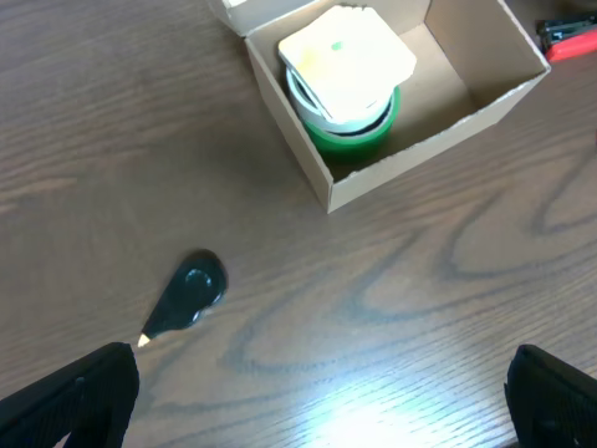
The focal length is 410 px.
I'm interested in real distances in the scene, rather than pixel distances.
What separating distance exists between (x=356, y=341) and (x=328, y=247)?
8.8 centimetres

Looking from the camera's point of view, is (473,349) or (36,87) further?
(36,87)

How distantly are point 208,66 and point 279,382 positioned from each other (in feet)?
1.03

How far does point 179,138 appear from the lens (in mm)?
401

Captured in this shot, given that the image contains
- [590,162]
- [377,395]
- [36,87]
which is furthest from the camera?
[36,87]

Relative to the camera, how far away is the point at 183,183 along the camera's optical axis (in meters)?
0.39

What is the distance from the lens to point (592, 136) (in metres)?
0.38

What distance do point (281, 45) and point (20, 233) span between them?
0.985ft

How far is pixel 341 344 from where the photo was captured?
1.166 ft

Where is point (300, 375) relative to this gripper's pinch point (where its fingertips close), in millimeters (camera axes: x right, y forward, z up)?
(-2, 257, -98)

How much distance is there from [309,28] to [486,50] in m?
0.16

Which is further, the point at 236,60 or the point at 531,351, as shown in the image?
the point at 236,60

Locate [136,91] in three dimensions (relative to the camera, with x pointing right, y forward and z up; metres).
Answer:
(-0.163, 0.414, 0.134)

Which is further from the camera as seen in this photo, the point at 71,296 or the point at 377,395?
the point at 71,296

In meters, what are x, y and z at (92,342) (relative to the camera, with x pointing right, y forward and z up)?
(-0.184, 0.369, -0.106)

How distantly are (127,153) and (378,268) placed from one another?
0.871 ft

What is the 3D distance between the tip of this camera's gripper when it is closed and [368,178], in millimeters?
232

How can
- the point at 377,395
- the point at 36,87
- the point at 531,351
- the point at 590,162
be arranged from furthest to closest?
the point at 36,87
the point at 590,162
the point at 377,395
the point at 531,351

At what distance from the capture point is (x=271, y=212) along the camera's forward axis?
381 mm

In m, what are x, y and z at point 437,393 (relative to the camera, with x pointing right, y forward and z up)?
(0.120, 0.343, -0.147)

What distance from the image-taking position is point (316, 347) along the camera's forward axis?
356mm

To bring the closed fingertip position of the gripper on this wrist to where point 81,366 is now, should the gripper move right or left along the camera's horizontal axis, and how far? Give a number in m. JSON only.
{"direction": "left", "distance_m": 0.046}

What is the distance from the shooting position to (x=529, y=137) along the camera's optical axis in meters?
0.38

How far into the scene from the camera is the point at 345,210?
0.38 metres

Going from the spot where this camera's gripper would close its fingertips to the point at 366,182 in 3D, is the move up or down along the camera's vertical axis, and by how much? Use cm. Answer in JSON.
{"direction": "up", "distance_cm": 6.7}

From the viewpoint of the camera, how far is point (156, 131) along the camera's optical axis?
40.4cm

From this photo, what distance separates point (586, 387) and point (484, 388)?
1.035ft
